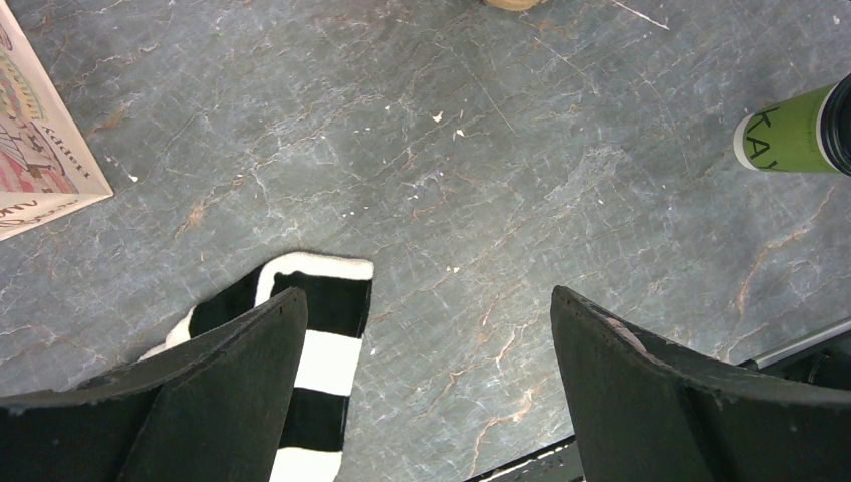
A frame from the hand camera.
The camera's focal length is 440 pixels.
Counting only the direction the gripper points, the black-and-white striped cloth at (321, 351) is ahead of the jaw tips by 9.4 centimeters.
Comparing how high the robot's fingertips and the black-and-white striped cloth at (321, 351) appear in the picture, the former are higher.
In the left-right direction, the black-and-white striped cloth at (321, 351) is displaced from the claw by 9.8 centimeters left.
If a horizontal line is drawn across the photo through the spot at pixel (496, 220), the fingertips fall below it.
